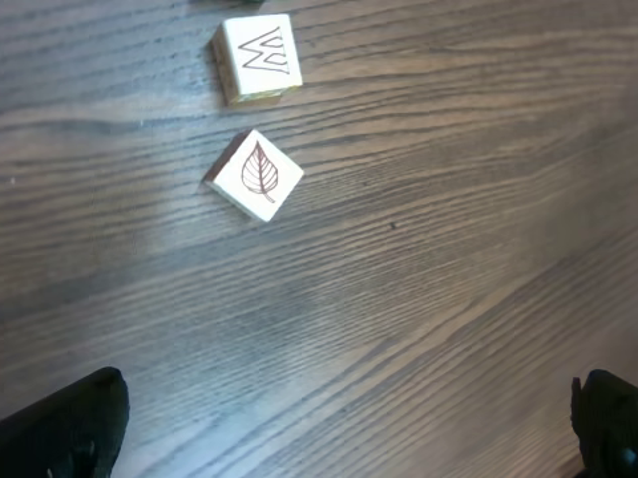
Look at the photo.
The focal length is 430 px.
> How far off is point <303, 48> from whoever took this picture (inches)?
8.7 in
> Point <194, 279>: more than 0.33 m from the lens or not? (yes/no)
no
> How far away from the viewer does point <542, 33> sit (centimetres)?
28.0 cm
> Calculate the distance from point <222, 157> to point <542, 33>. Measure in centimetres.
23.2 cm
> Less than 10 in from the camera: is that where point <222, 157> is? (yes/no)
yes
